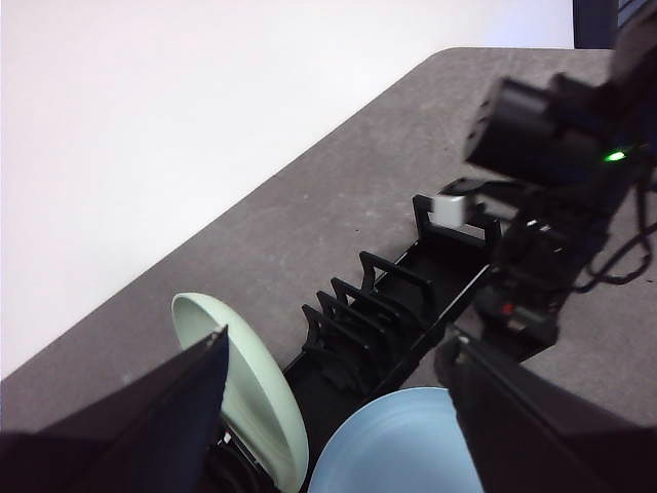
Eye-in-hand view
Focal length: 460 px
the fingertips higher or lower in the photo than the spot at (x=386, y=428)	higher
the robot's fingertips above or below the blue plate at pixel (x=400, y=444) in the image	above
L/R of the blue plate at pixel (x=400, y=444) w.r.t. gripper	right
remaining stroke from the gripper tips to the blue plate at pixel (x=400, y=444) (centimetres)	23
